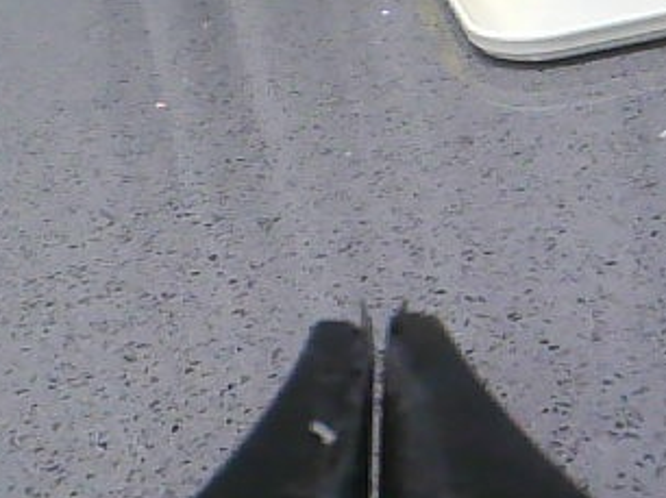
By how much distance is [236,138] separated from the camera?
1.324 feet

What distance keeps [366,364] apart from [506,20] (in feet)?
1.214

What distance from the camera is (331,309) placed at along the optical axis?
0.286 m

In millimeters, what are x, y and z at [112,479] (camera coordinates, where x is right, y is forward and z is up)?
(-49, 245, -50)

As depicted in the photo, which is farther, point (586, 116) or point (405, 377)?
point (586, 116)

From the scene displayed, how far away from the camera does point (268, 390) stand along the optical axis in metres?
0.262

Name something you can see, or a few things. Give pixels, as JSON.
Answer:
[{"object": "tray", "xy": [608, 1]}]

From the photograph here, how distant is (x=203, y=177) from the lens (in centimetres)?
37.7

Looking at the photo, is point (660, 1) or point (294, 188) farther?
point (660, 1)

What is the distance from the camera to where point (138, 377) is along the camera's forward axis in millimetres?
277

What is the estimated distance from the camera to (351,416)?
0.308 ft

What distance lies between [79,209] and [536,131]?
0.160 meters

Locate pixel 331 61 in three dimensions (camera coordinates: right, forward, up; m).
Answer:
(-0.001, 0.458, 0.081)

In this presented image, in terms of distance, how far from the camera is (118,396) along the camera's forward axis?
10.69 inches

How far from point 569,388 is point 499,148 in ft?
0.418

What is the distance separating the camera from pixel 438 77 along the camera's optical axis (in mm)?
418

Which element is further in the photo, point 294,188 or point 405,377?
point 294,188

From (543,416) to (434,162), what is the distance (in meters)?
0.135
